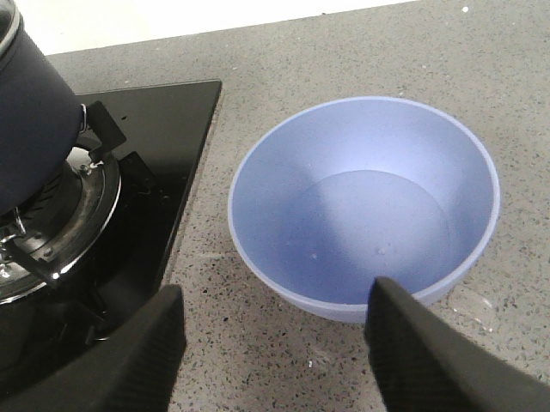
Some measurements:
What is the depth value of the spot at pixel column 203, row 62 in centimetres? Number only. 49
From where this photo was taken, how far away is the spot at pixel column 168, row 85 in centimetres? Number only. 47
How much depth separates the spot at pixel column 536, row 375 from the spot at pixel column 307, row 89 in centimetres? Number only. 19
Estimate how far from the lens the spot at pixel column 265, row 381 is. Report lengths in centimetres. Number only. 26
